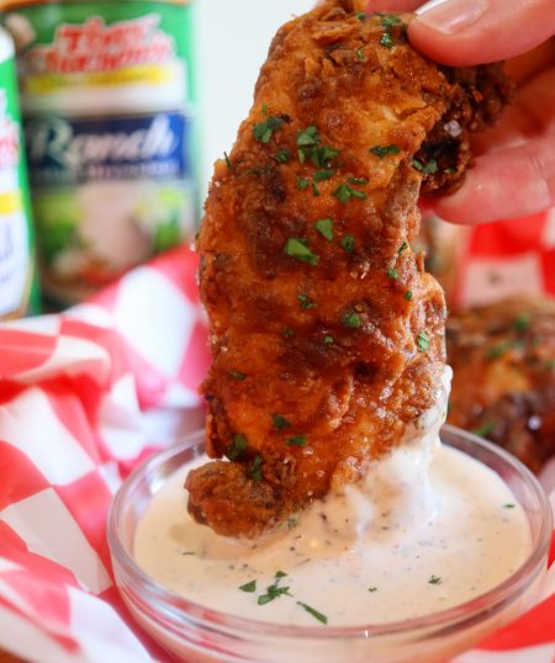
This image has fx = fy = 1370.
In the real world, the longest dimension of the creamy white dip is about 7.2 centimeters.
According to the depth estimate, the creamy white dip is 25.9 centimeters from the camera.
